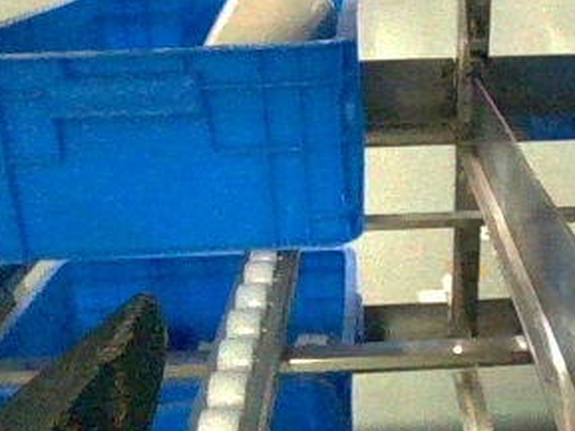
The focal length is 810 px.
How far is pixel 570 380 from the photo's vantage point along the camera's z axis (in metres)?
0.492

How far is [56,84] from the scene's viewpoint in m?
0.585

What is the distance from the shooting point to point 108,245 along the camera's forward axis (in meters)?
0.640

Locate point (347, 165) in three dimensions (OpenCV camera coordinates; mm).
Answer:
(45, -38, 604)

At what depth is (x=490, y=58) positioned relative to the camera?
948 mm

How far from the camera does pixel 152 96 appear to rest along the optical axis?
0.582 m

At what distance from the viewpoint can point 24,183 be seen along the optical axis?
62.4 cm

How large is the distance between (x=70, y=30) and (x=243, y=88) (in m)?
0.385

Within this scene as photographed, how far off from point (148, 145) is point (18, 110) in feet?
0.294

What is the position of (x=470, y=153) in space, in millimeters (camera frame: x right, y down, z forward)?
(211, -71, 910)

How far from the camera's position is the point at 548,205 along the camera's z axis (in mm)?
573

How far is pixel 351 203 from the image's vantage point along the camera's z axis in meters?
0.623

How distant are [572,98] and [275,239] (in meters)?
0.499

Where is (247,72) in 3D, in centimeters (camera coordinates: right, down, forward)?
(-2.7, -10.1, 57.1)

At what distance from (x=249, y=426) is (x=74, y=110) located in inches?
10.10

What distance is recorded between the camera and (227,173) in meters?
0.607

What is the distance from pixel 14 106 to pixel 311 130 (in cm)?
20.4
